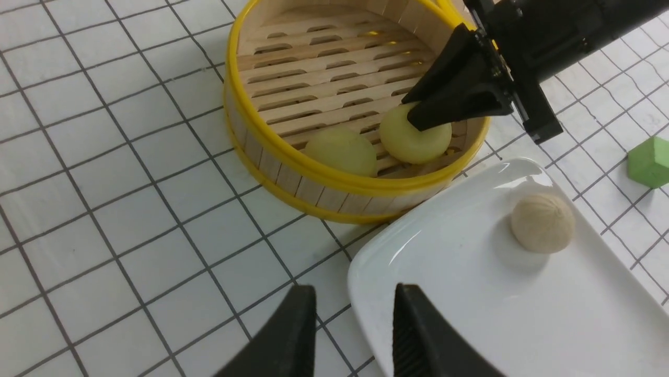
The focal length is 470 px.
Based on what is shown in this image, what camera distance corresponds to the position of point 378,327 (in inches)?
13.14

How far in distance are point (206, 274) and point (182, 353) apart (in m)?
0.055

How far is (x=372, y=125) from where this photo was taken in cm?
40.2

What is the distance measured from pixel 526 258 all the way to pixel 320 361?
0.199 metres

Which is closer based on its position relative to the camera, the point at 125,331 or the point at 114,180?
the point at 125,331

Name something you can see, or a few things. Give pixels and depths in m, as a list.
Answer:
- steamer basket [334, 180]: 0.326 m
- white plate [470, 314]: 0.368 m
- green cube [649, 161]: 0.466 m
- pleated bun [542, 224]: 0.389 m

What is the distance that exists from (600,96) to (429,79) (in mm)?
292

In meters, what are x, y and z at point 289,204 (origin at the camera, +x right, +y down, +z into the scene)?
(-0.039, 0.008, 0.377)

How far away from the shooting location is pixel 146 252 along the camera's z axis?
336 mm

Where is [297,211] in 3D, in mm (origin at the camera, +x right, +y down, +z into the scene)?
(-32, 14, 377)

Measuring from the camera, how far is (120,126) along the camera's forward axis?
14.72 inches

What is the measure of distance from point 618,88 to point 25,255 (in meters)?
0.597

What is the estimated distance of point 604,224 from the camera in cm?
44.8

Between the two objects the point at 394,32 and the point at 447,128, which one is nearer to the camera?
the point at 447,128

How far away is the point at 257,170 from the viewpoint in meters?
0.370

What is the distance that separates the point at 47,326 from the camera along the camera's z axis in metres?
0.301

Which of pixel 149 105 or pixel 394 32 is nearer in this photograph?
pixel 149 105

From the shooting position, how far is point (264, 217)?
0.368 metres
